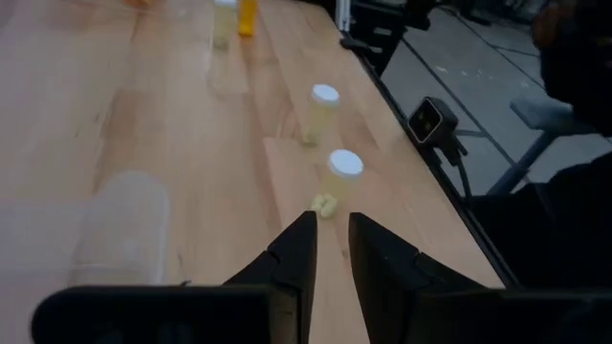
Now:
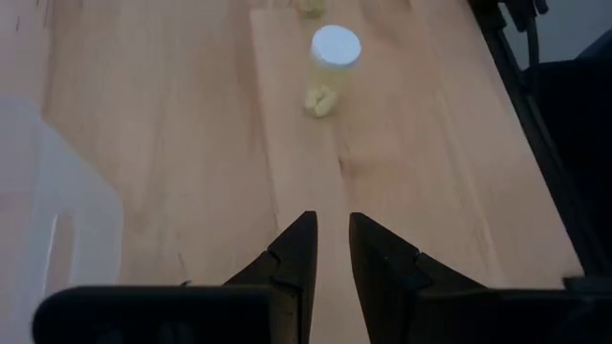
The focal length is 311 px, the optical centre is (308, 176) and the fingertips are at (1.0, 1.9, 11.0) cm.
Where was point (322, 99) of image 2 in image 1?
[327, 203]
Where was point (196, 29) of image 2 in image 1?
[224, 147]
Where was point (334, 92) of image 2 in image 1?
[337, 197]
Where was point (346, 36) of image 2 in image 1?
[352, 156]
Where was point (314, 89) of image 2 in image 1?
[319, 196]
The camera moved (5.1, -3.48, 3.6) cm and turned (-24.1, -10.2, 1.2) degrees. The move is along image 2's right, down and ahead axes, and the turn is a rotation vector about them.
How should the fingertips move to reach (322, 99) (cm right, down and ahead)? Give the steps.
In image 1: (327, 203)
Lens distortion: small
Without the rotation = (327, 203) rotated by (24.1, 10.2, -1.2) degrees = (386, 65)
Shift in x = 386 - 322 = 64 px
Pixels from centre = 386 - 308 = 78 px
Depth = (focal length · move right - pixels from centre · move ahead) / shift = (311 · 5.1 - 78 · 3.6) / 64 = (1586.1 - 280.8) / 64 = 1305.3 / 64 = 20.4 cm
Right of the camera = (x - centre x) · depth / focal length = (322 - 308) · 20.4 / 311 = 0.9 cm
Down from the camera = (y - centre y) · depth / focal length = (99 - 176) · 20.4 / 311 = -5.1 cm
From the fingertips = (right, down, depth) - fingertips = (0.9, -5.1, 20.4) - (1.0, 1.9, 11.0) = (-0.1, -7.0, 9.4) cm
If I closed now, would that point be between the fingertips? no
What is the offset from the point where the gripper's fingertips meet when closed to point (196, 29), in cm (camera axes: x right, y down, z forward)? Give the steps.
In image 1: (224, 147)
Lens distortion: small
Without the rotation = (224, 147) rotated by (24.1, 10.2, -1.2) degrees = (272, 5)
Shift in x = 272 - 196 = 76 px
Pixels from centre = 272 - 308 = -36 px
Depth = (focal length · move right - pixels from centre · move ahead) / shift = (311 · 5.1 - (-36) · 3.6) / 76 = (1586.1 - (-129.6)) / 76 = 1715.7 / 76 = 22.6 cm
Right of the camera = (x - centre x) · depth / focal length = (196 - 308) · 22.6 / 311 = -8.1 cm
Down from the camera = (y - centre y) · depth / focal length = (29 - 176) · 22.6 / 311 = -10.7 cm
From the fingertips = (right, down, depth) - fingertips = (-8.1, -10.7, 22.6) - (1.0, 1.9, 11.0) = (-9.1, -12.6, 11.6) cm
If I closed now, would that point be between the fingertips? no
